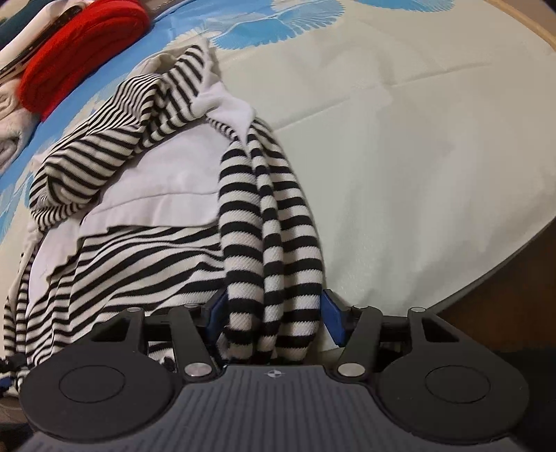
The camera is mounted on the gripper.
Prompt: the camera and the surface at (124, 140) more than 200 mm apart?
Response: Yes.

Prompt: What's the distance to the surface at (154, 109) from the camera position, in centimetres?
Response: Roughly 27.8 cm from the viewpoint.

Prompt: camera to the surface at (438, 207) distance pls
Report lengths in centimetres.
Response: The depth is 16.0 cm.

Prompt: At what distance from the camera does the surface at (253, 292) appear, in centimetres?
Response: Roughly 13.4 cm.

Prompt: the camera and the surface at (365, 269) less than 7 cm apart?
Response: No.

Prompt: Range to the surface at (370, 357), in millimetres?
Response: 61 mm from the camera.

